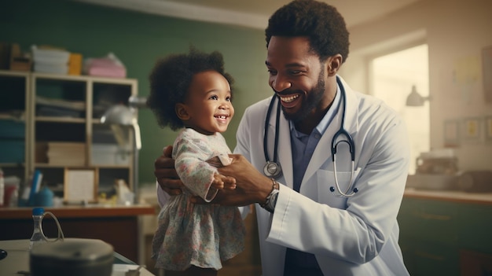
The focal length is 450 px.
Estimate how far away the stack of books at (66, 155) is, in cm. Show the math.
Edges: (46, 153), (85, 154)
Real span ≈ 31.6 cm
Apparent span = sqrt((85 - 46)^2 + (154 - 153)^2) = 39 px
Distance from the camera = focal length * real span / apparent span = 450 * 31.6 / 39 = 364.6 cm
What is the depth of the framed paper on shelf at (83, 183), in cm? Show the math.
Edges: (79, 168), (79, 203)
Real span ≈ 25.1 cm
Apparent span = 203 - 168 = 35 px
Distance from the camera = focal length * real span / apparent span = 450 * 25.1 / 35 = 322.7 cm
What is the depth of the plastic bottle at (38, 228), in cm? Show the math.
Edges: (38, 207), (38, 243)
Real span ≈ 9.4 cm
Apparent span = 243 - 207 = 36 px
Distance from the camera = focal length * real span / apparent span = 450 * 9.4 / 36 = 117.5 cm
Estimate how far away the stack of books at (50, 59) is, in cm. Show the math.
Edges: (32, 57), (69, 57)
Real span ≈ 29.6 cm
Apparent span = 69 - 32 = 37 px
Distance from the camera = focal length * real span / apparent span = 450 * 29.6 / 37 = 360.0 cm
